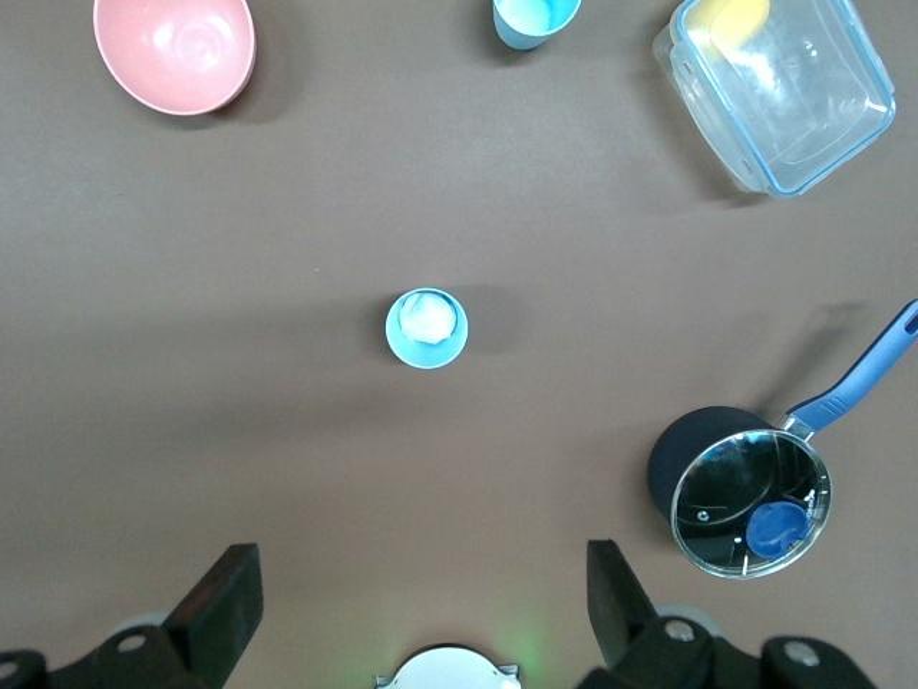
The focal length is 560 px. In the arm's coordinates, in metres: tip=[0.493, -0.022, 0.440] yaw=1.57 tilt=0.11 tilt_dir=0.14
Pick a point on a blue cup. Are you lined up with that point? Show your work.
Blue cup: pixel (425, 322)
Spot straight below the gripper: (441, 310)
Gap right in the image ≈ -0.017 m
Gap up in the image ≈ -0.012 m
Image right, in the arm's axes = (cos(yaw), sin(yaw)) = (cos(1.57), sin(1.57)) = (0.001, 1.000)
Image up, in the arm's axes = (-sin(yaw), cos(yaw)) = (-1.000, 0.001)
Move = gap right × image right + gap up × image up = -0.017 × (0.001, 1.000) + (-0.012) × (-1.000, 0.001) = (0.012, -0.017) m
Target = tip + move = (0.493, -0.022) + (0.012, -0.017) = (0.505, -0.039) m
Distance to move = √(0.012² + (-0.017)²) = 0.021 m
Lined up (within 0.02 m)? 0.021 ≥ 0.02, so no
